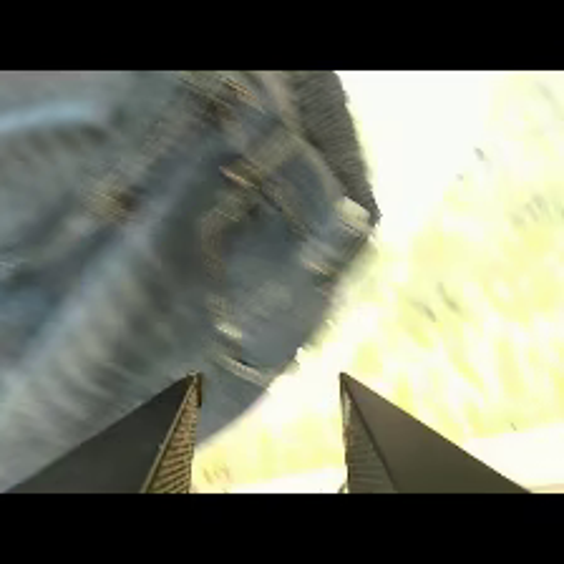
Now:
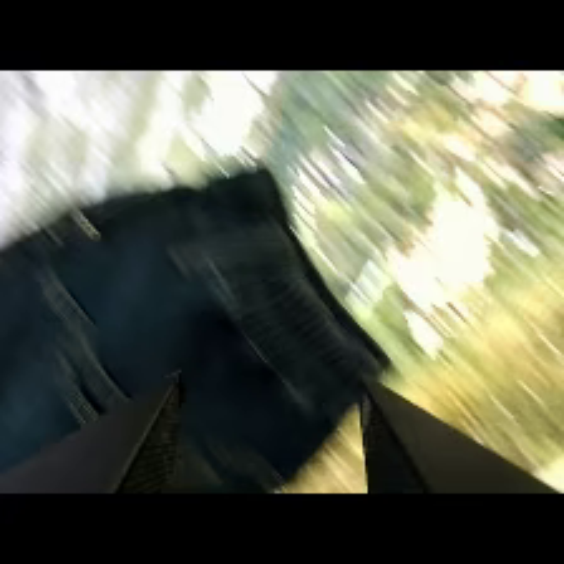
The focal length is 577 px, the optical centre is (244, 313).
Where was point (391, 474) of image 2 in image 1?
on the gripper
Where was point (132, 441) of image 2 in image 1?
on the gripper
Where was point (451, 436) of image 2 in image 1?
on the gripper
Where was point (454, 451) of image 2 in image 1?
on the gripper
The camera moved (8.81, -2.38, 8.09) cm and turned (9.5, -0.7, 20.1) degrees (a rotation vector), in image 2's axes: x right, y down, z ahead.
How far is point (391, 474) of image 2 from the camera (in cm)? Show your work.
Match in image 1: it moves with the camera, so can't triangulate
Depth by eye ≈ 12.0 cm
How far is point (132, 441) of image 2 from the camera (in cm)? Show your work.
Match in image 1: it moves with the camera, so can't triangulate
Depth by eye ≈ 12.7 cm
